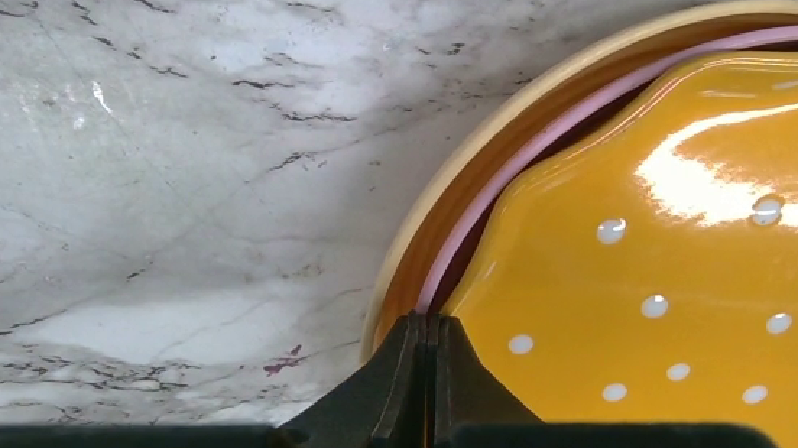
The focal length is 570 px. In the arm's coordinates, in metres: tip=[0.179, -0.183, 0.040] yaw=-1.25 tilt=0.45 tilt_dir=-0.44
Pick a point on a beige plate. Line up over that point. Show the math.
Beige plate: at (648, 41)
Spot straight below the gripper: (423, 307)
Offset right in the picture ≈ 0.062 m
Offset up in the picture ≈ 0.066 m
Picture right, in the arm's axes = (cos(yaw), sin(yaw)) = (cos(-1.25), sin(-1.25)) = (0.315, -0.949)
Picture up, in the arm's axes = (-sin(yaw), cos(yaw)) = (0.949, 0.315)
Move = offset right · picture right + offset up · picture up = 0.062 · (0.315, -0.949) + 0.066 · (0.949, 0.315) = (0.082, -0.038) m
New position = tip + move = (0.179, -0.183) + (0.082, -0.038) = (0.261, -0.221) m
Length of the move = √(0.082² + (-0.038)²) = 0.090 m
Lined up to begin with (within 0.02 m)? 0.090 ≥ 0.02, so no
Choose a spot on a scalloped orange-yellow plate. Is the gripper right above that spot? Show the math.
Scalloped orange-yellow plate: at (706, 263)
Spot straight below the gripper: (423, 307)
Offset right in the picture ≈ 0.082 m
Offset up in the picture ≈ 0.005 m
Picture right, in the arm's axes = (cos(yaw), sin(yaw)) = (cos(-1.25), sin(-1.25)) = (0.315, -0.949)
Picture up, in the arm's axes = (-sin(yaw), cos(yaw)) = (0.949, 0.315)
Move = offset right · picture right + offset up · picture up = 0.082 · (0.315, -0.949) + 0.005 · (0.949, 0.315) = (0.031, -0.076) m
New position = tip + move = (0.179, -0.183) + (0.031, -0.076) = (0.210, -0.259) m
Length of the move = √(0.031² + (-0.076)²) = 0.082 m
Lined up (within 0.02 m)? 0.082 ≥ 0.02, so no
